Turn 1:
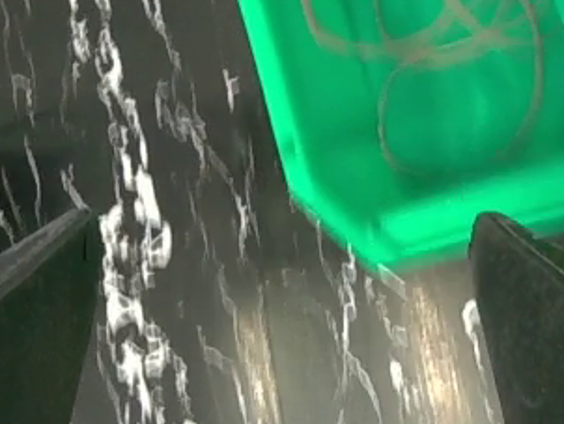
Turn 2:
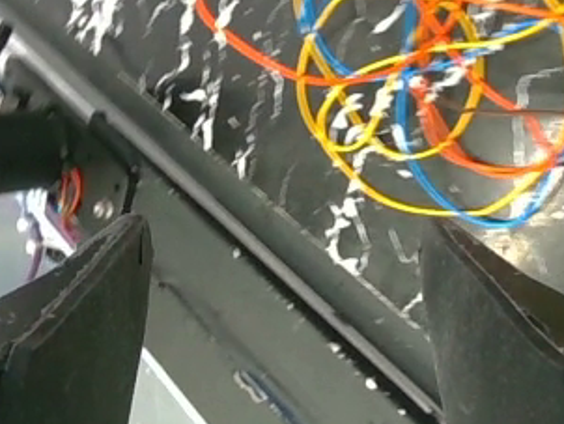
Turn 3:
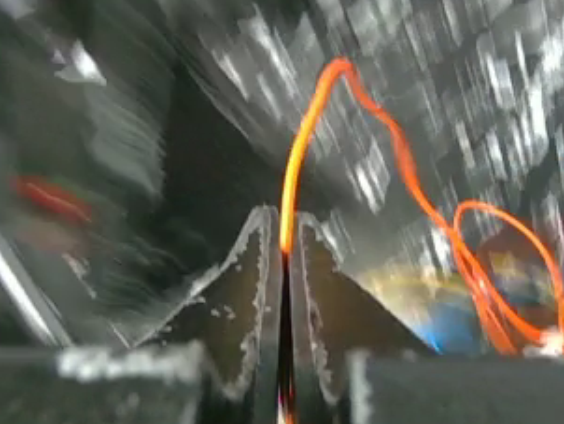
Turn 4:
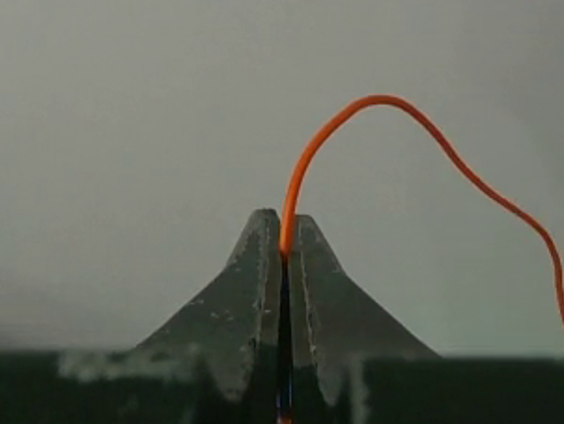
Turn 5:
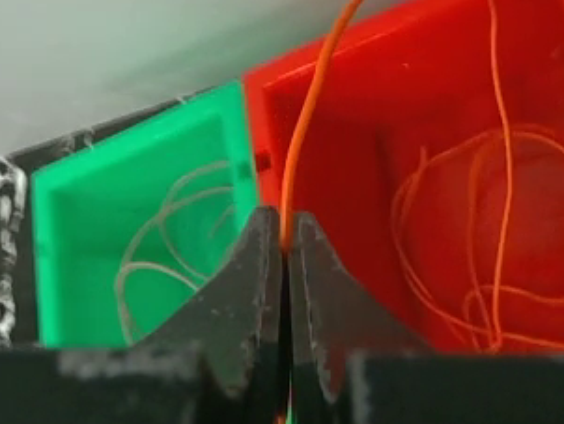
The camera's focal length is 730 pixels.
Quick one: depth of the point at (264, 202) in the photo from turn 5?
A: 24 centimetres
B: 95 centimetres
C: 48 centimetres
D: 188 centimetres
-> A
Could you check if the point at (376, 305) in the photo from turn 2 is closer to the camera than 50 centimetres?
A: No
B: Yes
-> B
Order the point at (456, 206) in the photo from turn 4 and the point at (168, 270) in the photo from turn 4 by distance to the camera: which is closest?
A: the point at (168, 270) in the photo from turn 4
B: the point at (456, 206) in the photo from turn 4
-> B
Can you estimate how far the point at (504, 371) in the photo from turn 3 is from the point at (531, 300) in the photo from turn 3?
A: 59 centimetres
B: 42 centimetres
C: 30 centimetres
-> B
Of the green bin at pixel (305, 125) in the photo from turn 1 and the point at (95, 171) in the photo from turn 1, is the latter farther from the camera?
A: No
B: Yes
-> B
